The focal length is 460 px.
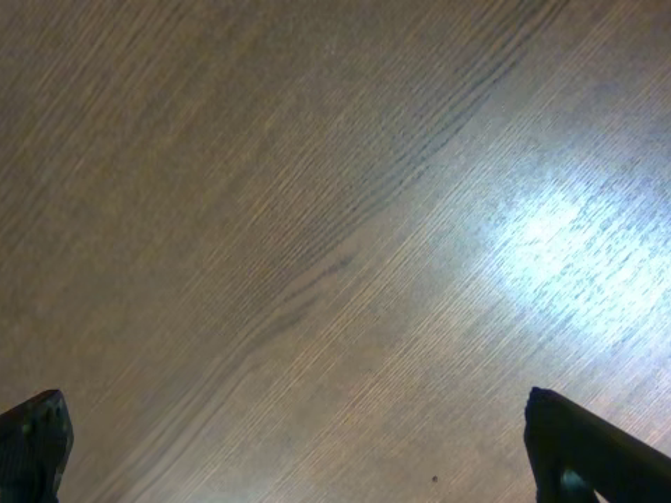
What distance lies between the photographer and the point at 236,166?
0.275m

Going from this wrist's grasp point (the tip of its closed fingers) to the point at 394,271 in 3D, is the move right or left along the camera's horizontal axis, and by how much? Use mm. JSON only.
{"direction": "right", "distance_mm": 49}

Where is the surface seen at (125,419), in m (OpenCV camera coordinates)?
(-0.145, 0.117, 0.300)

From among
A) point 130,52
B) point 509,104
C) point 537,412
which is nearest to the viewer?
point 537,412

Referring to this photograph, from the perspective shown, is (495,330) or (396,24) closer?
(396,24)

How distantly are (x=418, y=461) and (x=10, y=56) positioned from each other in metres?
0.378

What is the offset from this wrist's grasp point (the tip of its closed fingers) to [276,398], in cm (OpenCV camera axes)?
(-3.2, 6.8, 21.9)

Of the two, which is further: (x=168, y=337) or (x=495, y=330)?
(x=495, y=330)

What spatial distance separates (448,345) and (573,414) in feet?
0.804

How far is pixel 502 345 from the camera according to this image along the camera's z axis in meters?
0.330

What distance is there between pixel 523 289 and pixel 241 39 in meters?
0.244

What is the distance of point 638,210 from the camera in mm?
323

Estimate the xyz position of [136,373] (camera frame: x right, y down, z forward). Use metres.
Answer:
(-0.134, 0.083, 0.293)

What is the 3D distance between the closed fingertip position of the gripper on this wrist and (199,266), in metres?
0.207

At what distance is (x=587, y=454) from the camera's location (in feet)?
0.251

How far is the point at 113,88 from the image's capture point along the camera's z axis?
253 millimetres

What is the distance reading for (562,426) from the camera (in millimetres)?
84

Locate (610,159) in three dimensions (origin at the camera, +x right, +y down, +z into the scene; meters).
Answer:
(0.177, -0.059, 0.312)

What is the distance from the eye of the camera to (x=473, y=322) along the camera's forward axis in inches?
12.71

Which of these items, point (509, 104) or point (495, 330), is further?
point (495, 330)

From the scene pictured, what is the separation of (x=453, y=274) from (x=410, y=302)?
0.034 metres

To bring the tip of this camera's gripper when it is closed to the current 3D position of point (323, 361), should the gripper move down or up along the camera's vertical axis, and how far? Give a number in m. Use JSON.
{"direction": "down", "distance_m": 0.041}

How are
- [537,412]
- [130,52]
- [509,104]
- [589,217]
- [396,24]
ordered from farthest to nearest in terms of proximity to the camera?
[589,217] > [509,104] > [396,24] > [130,52] > [537,412]

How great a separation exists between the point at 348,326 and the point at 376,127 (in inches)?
5.14

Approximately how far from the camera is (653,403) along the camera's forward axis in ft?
1.182

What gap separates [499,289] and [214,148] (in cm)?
21.0

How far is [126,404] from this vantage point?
29.7 centimetres
